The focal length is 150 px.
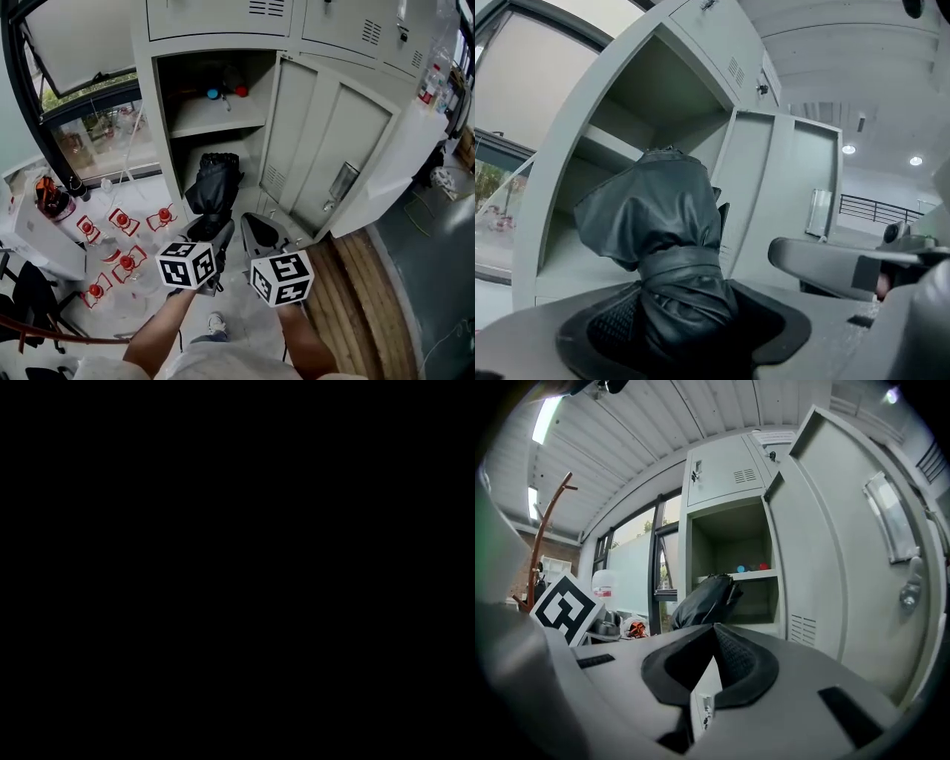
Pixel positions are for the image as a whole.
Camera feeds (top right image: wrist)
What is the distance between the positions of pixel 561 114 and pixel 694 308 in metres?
0.217

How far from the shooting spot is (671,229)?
0.093 metres

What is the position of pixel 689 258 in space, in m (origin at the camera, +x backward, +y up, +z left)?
(-0.093, -0.046, 0.014)

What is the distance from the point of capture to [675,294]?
0.079 m

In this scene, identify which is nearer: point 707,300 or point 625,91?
point 707,300

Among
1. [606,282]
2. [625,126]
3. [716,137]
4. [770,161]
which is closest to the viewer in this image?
[606,282]

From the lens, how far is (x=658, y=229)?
0.295 ft

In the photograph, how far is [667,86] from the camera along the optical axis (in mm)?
352

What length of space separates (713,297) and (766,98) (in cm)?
63.8

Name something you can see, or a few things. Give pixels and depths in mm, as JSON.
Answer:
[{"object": "umbrella", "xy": [662, 245], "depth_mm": 91}]

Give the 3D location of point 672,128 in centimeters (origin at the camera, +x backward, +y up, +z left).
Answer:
(-54.4, 24.0, 14.4)

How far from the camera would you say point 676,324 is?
0.069 meters

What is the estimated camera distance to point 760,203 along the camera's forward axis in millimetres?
289

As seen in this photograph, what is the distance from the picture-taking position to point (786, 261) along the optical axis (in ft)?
0.320

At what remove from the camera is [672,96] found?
0.388 meters

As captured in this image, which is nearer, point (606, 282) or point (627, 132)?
point (606, 282)

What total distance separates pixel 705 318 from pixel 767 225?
22.9cm

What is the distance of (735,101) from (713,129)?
0.304 feet
